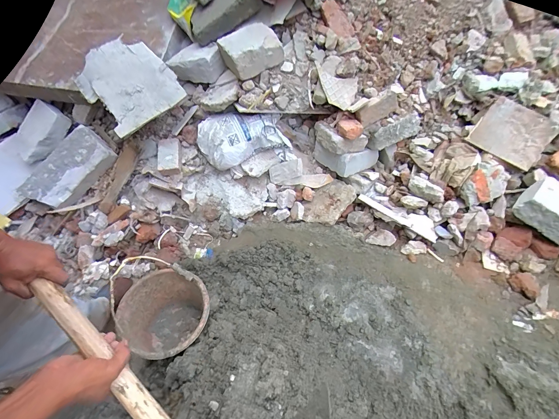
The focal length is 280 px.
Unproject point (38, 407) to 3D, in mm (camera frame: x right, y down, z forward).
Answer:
(-300, 246, 342)

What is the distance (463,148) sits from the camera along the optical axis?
3.270ft

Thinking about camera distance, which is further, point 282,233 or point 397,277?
point 282,233

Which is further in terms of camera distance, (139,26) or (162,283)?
(139,26)

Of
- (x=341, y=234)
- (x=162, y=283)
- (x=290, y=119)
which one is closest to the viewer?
(x=162, y=283)

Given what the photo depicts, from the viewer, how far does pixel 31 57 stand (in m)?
1.12

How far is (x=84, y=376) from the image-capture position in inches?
15.40

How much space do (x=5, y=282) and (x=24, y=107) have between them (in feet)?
4.03

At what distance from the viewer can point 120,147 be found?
1.16 metres

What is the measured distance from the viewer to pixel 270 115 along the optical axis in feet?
3.54

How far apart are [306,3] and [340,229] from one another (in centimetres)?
86.9

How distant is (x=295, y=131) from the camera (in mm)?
1204

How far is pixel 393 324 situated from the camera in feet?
2.97

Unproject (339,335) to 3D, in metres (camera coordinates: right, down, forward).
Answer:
(0.202, 0.422, 0.921)

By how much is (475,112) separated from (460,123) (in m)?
0.06

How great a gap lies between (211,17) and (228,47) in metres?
0.18

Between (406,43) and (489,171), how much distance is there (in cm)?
52.6

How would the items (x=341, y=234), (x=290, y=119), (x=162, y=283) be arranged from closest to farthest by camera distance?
(x=162, y=283) → (x=341, y=234) → (x=290, y=119)

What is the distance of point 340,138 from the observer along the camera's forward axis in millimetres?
1033

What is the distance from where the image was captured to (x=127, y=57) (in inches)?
41.65

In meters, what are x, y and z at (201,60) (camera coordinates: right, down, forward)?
(-0.290, -0.550, 1.019)

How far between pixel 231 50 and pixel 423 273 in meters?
1.05
